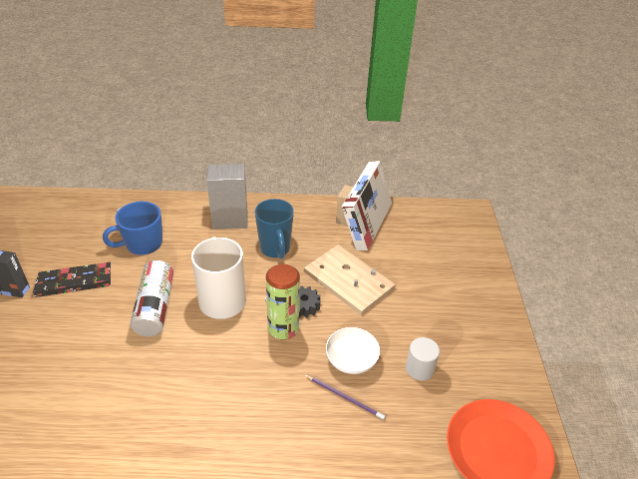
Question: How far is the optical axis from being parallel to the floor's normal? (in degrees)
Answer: 47

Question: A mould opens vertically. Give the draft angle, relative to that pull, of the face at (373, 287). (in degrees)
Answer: 90

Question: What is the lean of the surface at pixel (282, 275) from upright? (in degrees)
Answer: 90

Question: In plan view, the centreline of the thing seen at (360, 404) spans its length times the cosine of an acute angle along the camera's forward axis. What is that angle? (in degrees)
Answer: 61

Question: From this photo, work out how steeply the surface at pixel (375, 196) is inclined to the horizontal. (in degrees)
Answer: 69

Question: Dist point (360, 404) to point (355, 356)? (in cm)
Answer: 9.1

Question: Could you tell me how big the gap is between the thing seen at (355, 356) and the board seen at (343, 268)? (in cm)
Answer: 5.3

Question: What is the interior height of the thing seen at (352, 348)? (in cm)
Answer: 2.5

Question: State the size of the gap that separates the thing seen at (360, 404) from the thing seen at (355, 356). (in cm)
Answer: 2.8

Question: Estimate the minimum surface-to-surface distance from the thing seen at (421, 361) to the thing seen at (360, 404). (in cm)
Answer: 8.6

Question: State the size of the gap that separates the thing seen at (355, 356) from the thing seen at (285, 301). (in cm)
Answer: 5.9

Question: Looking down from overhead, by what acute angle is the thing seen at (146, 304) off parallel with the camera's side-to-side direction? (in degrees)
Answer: 88

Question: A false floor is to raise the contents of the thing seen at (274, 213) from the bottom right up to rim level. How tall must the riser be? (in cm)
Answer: 8.9

